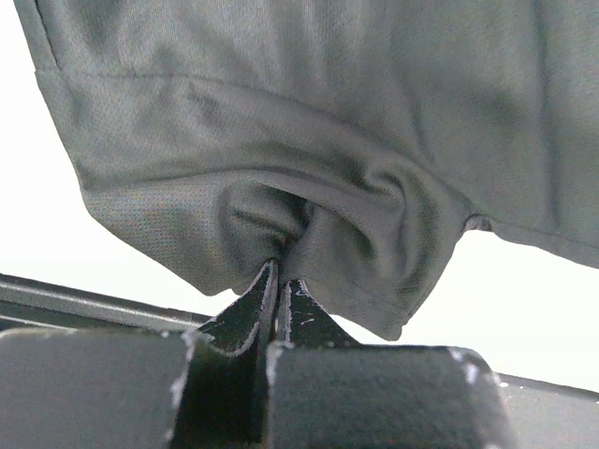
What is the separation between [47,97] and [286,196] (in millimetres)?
95

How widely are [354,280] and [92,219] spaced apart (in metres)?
0.121

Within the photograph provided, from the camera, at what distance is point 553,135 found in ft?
0.500

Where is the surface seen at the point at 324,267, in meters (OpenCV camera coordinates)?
(0.011, 0.018, 0.161)

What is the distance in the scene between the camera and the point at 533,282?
193mm

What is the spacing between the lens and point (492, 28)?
131mm

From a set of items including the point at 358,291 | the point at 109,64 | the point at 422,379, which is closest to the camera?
the point at 422,379

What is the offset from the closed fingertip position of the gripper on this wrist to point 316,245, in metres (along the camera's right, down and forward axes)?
(0.014, -0.010, 0.008)

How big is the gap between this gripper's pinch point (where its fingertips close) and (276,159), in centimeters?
4.5

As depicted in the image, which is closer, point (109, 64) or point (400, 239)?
point (109, 64)

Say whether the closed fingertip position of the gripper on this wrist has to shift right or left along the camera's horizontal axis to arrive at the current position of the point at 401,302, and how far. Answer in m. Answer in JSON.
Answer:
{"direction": "right", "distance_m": 0.058}

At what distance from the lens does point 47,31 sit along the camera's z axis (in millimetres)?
120

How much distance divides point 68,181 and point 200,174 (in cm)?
5.6

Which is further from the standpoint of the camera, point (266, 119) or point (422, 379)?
point (266, 119)

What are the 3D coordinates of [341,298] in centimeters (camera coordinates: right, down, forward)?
(2.1, 3.5, 17.6)

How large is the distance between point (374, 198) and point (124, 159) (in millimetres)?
103

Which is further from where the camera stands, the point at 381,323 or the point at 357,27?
the point at 381,323

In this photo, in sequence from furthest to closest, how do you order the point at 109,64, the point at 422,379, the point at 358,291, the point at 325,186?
the point at 358,291, the point at 325,186, the point at 109,64, the point at 422,379

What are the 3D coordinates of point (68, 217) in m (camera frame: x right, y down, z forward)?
(-0.100, -0.004, 0.158)

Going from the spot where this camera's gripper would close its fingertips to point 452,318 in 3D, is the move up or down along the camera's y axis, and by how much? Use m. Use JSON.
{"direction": "down", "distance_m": 0.033}

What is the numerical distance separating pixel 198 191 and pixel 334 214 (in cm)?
5.7

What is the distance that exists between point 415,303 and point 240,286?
87mm

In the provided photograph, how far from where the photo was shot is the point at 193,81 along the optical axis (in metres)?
0.132

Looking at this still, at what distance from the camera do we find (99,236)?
163 millimetres

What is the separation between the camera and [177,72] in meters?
0.131

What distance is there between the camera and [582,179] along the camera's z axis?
0.163 meters

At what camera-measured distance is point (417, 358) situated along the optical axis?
0.106 ft
